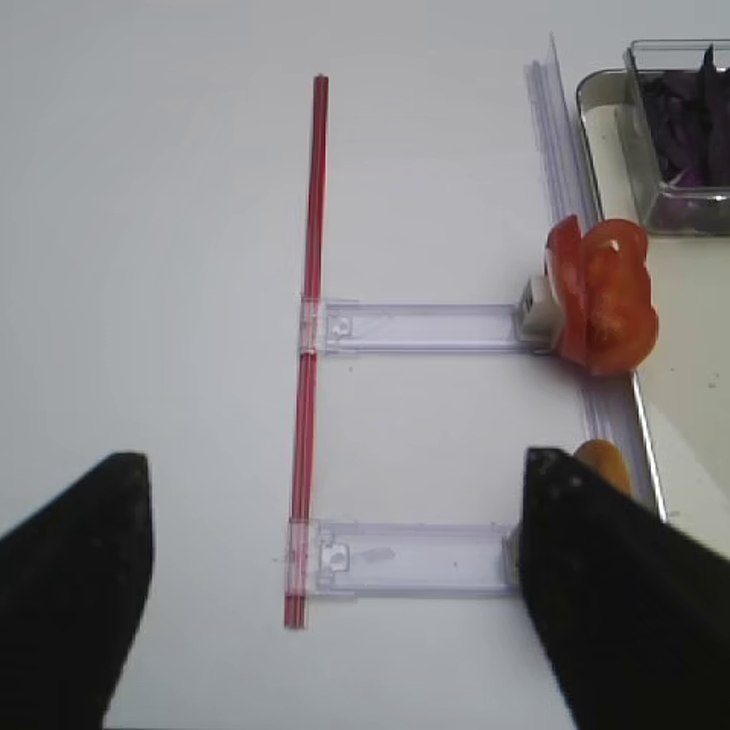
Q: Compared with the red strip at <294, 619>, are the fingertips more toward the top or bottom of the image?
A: top
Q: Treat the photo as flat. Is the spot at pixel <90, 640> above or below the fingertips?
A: below
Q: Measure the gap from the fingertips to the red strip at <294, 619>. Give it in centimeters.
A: 28.4
